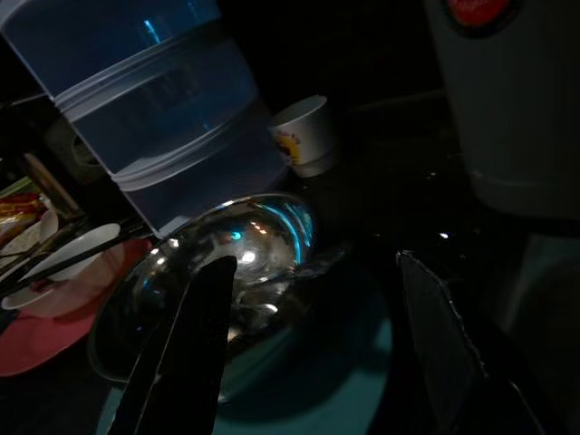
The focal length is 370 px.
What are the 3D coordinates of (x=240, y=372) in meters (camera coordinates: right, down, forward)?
(-0.024, 0.082, 0.186)

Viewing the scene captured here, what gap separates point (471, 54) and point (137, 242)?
1.424 ft

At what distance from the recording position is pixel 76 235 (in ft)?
2.191

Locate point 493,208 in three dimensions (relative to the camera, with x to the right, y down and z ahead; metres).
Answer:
(0.159, -0.002, 0.280)

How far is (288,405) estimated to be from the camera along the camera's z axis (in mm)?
202

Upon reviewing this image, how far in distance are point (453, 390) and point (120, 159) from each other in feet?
1.593

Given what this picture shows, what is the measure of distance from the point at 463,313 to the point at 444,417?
2.1 centimetres

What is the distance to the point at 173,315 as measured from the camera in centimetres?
7.9

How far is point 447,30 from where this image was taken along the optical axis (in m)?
0.205

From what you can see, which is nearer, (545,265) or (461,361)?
(461,361)

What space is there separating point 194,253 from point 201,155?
7.54 inches

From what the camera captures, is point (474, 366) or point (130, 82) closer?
point (474, 366)

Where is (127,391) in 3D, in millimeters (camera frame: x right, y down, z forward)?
(-28, 32, 64)

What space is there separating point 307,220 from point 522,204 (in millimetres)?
149

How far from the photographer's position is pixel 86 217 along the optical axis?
0.710m

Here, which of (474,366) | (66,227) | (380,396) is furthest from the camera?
(66,227)

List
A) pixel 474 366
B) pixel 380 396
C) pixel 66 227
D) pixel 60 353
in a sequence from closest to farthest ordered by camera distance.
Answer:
pixel 474 366, pixel 380 396, pixel 60 353, pixel 66 227

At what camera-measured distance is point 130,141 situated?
18.45 inches

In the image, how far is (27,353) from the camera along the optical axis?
401mm

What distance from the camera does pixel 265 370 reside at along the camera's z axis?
0.192 metres

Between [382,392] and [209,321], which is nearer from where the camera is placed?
[209,321]

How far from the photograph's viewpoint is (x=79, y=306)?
1.397ft

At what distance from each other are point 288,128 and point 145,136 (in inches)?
7.23
